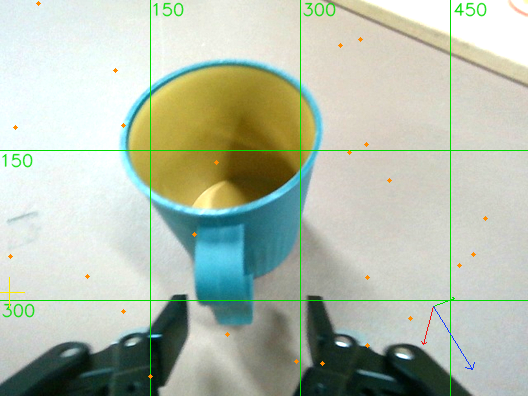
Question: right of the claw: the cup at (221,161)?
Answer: Nope.

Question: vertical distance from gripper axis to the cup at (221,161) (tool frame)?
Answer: Up 8.4 cm.

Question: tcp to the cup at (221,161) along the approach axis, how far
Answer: 5.4 cm.

